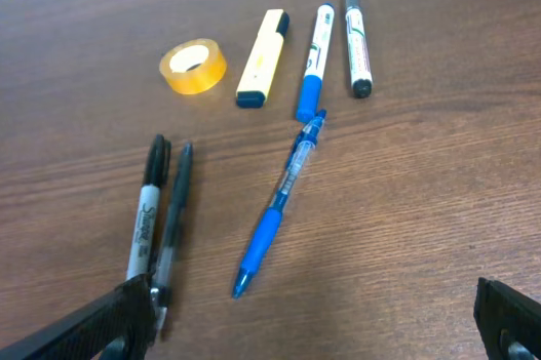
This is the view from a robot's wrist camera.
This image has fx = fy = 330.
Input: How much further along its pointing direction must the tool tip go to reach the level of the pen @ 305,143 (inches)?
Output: The pen @ 305,143: 6.0 in.
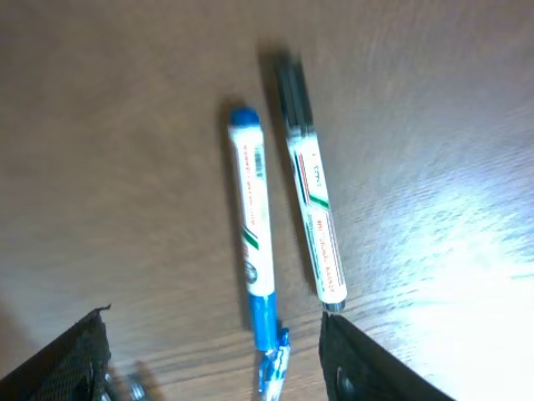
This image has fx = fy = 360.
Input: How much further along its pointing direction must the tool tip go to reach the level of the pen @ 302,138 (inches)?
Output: The pen @ 302,138: 4.4 in.
